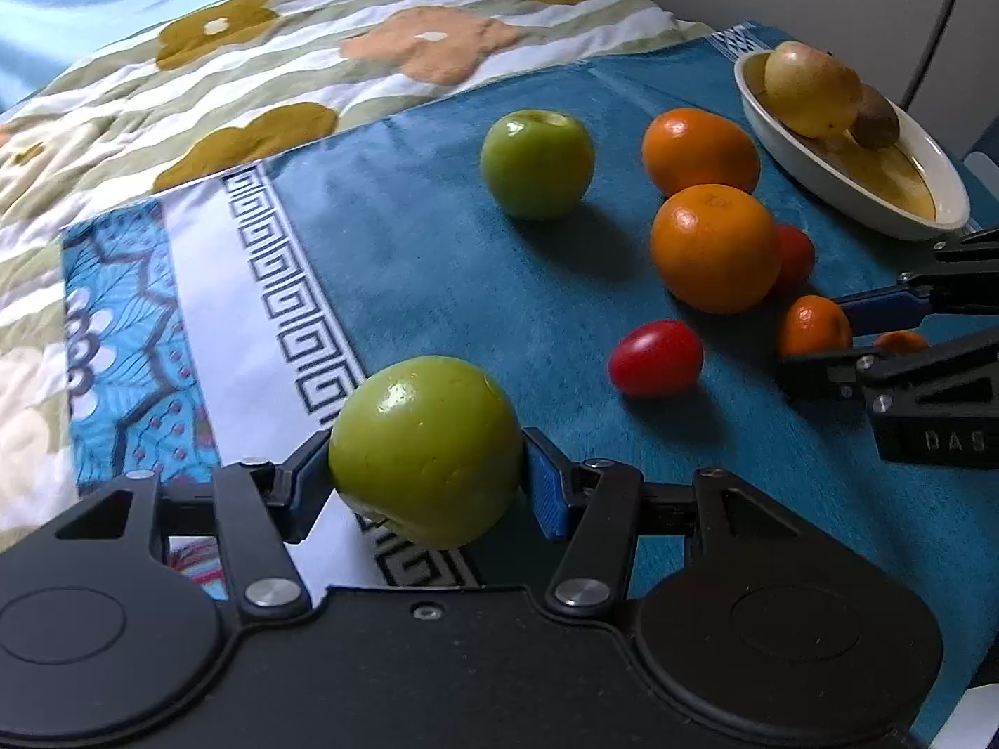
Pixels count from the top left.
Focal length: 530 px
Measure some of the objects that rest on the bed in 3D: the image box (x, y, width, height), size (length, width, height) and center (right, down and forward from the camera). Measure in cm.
1. red tomato: [608, 320, 95, 78]; [3.4, 2.3, 2.5]; [5.6, 0.0, 18.7] cm

